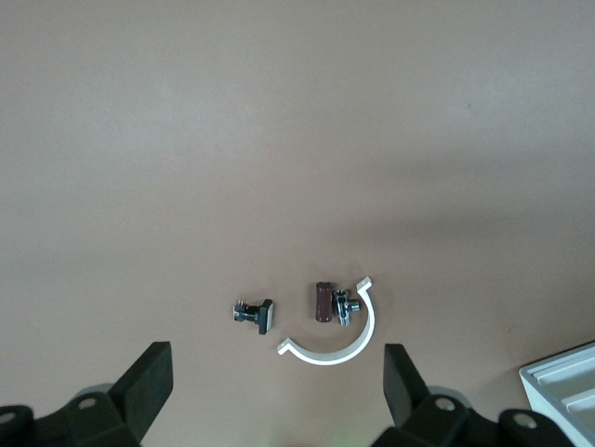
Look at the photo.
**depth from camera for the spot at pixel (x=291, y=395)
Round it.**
roughly 65 cm

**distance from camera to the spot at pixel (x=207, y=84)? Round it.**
roughly 53 cm

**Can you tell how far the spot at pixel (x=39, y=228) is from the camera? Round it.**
roughly 58 cm

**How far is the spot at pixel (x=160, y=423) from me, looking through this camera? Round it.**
roughly 67 cm

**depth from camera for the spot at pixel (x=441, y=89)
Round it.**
roughly 53 cm

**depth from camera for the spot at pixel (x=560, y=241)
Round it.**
roughly 58 cm

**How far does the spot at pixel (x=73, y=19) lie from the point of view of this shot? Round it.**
roughly 51 cm

